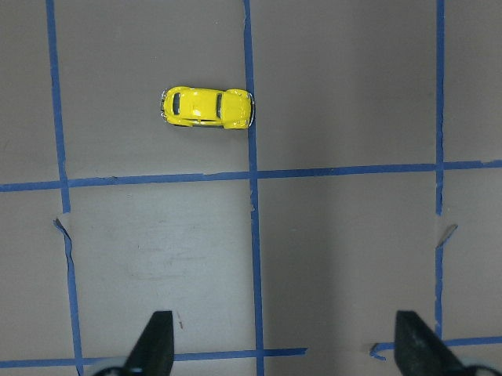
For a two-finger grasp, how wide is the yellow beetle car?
43 mm
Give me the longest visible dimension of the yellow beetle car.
112 mm
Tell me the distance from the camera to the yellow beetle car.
424 mm
